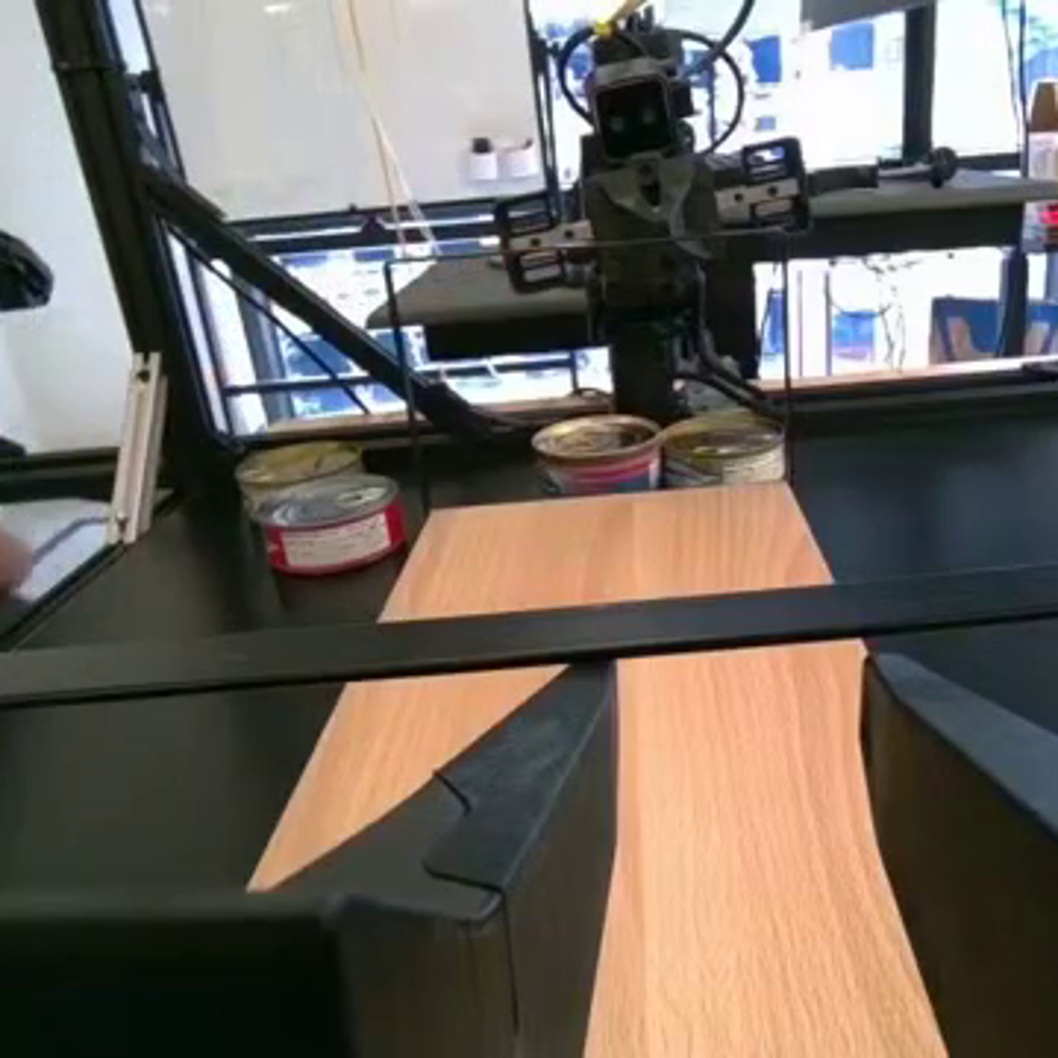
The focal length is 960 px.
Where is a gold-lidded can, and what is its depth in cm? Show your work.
Pixel: (724, 445)
Edges: (666, 452), (783, 444)
Size in the image = √((783 - 666)² + (452 - 444)²) = 117 px
Real size ≈ 7.9 cm
Distance = focal length · real size / size in the image = 960 · 7.9 / 117 = 64.8 cm
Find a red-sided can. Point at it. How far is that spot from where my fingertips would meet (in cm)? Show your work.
Where the fingertips would meet: at (757, 694), depth ≈ 10.9 cm
Red-sided can: at (333, 518), depth ≈ 55.7 cm
Ahead = object depth - fingertip depth = 55.7 - 10.9 = 44.8 cm
Right of the fingertips ≈ -20.4 cm
Down from the fingertips ≈ -2.6 cm
Straight-line distance = √(ahead² + right² + down²) = √(44.8² + (-20.4)² + (-2.6)²) = 49.3 cm
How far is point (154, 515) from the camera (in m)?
0.678
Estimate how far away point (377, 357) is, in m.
0.727
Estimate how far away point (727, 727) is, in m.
0.382
